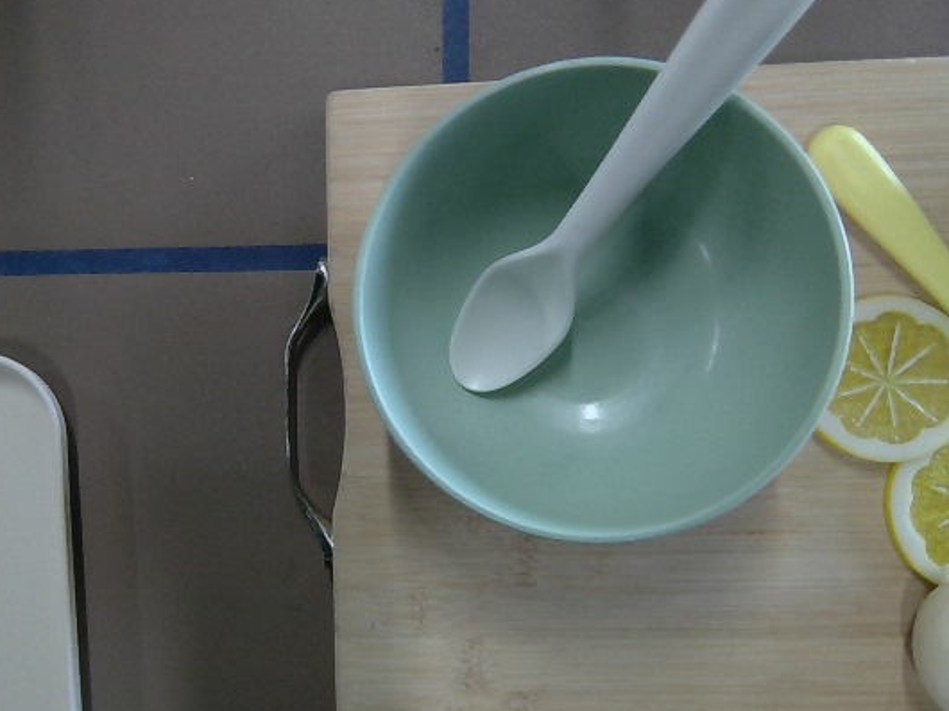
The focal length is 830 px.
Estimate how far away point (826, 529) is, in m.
0.294
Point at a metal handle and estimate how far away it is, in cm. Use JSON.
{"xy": [314, 317], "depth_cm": 32.5}
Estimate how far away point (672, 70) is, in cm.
22.1
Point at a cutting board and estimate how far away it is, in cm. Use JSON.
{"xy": [760, 622], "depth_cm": 29.7}
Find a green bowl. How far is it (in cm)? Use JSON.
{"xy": [688, 384], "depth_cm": 26.9}
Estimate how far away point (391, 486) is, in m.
0.309
